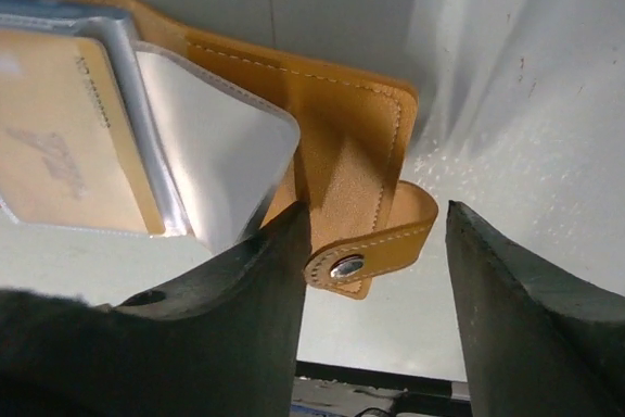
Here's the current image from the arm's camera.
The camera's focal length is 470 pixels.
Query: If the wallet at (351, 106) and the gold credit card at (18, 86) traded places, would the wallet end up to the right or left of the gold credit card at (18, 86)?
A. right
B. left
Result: B
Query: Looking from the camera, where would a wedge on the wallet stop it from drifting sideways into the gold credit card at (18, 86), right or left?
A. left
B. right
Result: A
